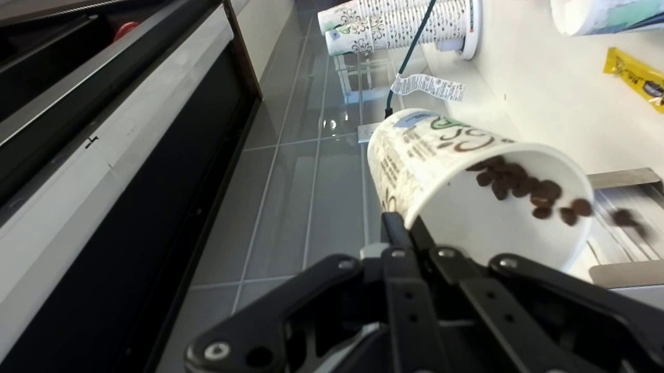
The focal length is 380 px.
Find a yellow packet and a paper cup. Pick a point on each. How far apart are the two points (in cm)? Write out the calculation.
Yellow packet: pixel (639, 75), depth ≈ 39.1 cm
Paper cup: pixel (425, 146), depth ≈ 17.5 cm
Gap in the image plane ≈ 28.8 cm
Depth gap = 39.1 − 17.5 = 21.6 cm
Distance = √(gap in the image plane² + depth gap²) = √(28.8² + 21.6²) = 36.0 cm
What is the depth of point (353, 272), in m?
0.12
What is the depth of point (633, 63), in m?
0.40
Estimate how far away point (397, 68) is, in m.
1.31
